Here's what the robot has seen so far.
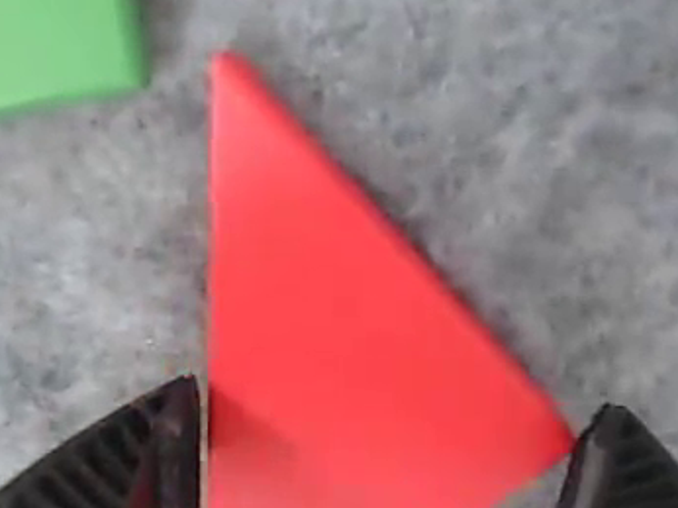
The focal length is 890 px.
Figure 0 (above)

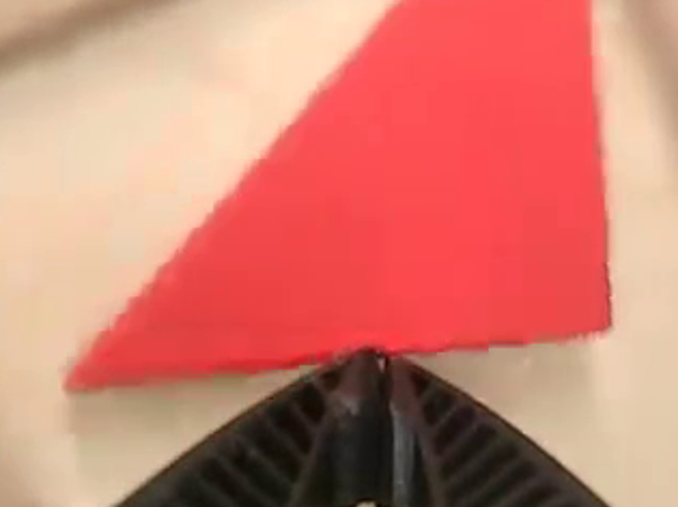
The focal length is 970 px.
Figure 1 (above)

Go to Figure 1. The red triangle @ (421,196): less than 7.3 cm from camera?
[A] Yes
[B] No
[B]
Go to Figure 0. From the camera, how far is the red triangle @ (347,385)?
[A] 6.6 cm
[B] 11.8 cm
[B]
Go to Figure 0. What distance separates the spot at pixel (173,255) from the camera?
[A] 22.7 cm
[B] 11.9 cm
[B]
